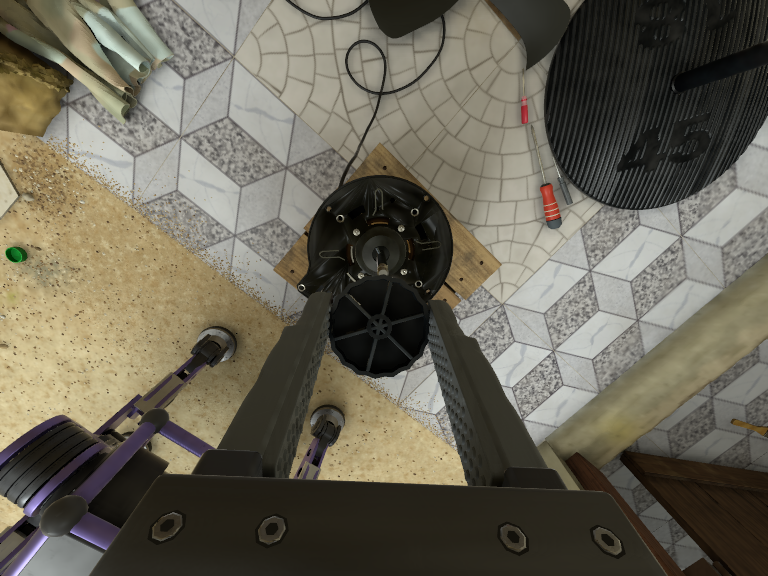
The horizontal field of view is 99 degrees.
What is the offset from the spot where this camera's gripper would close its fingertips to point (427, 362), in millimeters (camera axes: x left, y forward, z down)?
(-117, 688, 184)

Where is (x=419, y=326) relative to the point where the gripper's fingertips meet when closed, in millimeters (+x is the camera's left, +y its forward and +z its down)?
(-20, -8, 7)

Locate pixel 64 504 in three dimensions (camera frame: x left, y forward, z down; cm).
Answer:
(31.9, 32.5, 21.6)

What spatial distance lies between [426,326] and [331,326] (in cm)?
4.5

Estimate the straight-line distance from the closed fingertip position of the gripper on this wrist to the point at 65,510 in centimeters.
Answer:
40.5

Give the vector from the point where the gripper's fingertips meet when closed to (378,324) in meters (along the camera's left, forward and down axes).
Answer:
(0.000, -0.014, 0.006)

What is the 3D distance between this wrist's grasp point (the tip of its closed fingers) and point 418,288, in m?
0.153

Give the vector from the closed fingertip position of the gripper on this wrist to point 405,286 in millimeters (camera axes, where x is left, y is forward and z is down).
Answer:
(-13, -14, -12)

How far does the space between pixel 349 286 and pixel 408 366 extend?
47 millimetres

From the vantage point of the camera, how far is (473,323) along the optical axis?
0.828 metres

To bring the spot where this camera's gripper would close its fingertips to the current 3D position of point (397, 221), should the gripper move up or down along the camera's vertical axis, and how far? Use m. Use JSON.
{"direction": "up", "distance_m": 0.072}

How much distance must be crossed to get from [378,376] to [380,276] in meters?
0.048

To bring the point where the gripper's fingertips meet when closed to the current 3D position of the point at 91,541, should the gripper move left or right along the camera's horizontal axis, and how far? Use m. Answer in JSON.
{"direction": "left", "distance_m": 0.293}

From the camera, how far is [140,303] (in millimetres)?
787

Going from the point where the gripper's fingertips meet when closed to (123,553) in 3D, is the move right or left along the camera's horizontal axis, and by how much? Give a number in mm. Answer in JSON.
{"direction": "left", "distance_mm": 33}

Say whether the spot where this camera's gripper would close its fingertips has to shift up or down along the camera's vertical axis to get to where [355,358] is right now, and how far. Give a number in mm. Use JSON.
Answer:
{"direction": "down", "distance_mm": 23}

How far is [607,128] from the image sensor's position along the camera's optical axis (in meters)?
0.672

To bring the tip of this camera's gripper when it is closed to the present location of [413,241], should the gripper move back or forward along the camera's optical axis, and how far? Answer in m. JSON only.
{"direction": "forward", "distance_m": 0.139}

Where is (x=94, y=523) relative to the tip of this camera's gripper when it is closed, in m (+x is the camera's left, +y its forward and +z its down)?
(0.294, 0.166, 0.230)

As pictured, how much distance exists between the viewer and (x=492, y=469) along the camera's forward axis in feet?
0.244
